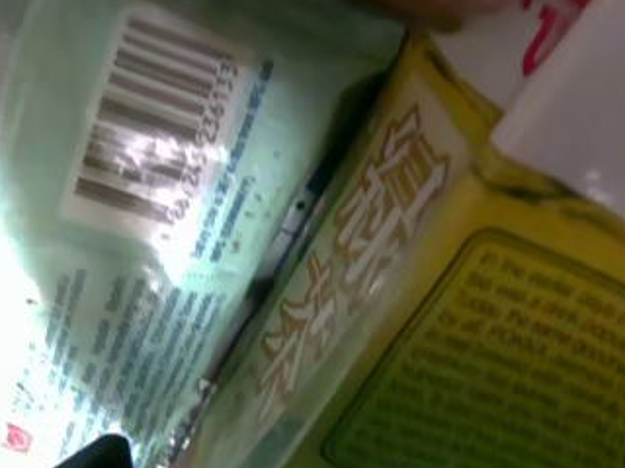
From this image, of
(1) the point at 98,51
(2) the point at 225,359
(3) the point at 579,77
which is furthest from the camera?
(2) the point at 225,359

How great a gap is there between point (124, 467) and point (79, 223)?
37mm

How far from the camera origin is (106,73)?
0.068 m

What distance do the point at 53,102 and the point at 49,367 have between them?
0.040 metres

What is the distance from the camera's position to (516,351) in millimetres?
54

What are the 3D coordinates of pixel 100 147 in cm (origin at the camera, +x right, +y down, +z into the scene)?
(-2.4, -1.0, 7.2)

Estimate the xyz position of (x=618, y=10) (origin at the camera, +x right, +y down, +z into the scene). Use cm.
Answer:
(2.1, -1.6, 4.4)

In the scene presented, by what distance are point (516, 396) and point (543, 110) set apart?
26 millimetres

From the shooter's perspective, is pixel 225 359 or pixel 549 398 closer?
pixel 549 398

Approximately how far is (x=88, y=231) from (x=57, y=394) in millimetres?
31

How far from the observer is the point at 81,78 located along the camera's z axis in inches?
2.69

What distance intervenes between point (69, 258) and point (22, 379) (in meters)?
0.024

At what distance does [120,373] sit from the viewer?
3.61 inches

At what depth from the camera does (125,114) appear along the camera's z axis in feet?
0.231

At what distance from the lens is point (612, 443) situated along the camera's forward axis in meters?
0.059

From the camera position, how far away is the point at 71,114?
70 mm

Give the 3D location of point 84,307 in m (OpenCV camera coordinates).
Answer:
(-0.030, 0.010, 0.085)

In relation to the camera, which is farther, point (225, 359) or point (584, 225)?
point (225, 359)

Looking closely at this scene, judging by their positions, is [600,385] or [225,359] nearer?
[600,385]

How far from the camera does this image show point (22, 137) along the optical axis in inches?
2.84

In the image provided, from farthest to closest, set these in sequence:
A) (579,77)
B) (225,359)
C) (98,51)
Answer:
(225,359), (98,51), (579,77)

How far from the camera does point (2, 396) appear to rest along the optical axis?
0.094 meters

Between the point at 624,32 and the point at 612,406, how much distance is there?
0.033 metres
